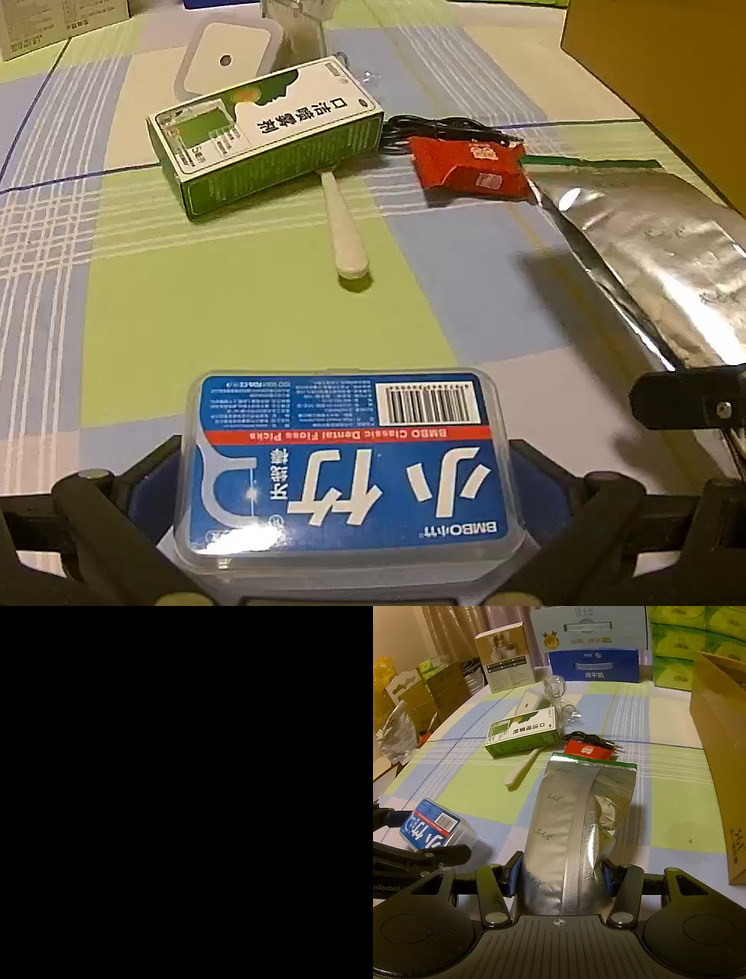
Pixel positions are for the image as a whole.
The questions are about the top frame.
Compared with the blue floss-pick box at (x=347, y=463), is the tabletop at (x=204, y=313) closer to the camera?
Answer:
No.
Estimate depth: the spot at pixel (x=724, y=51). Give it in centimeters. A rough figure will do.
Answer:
Approx. 28 cm.
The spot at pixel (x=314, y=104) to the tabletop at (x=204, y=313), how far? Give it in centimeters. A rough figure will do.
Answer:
Approx. 13 cm.
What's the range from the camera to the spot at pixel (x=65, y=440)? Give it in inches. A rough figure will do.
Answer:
Approx. 7 in.
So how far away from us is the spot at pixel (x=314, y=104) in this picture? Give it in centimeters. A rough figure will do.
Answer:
Approx. 28 cm.
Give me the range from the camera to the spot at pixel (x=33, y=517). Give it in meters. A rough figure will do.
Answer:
Approx. 0.08 m.
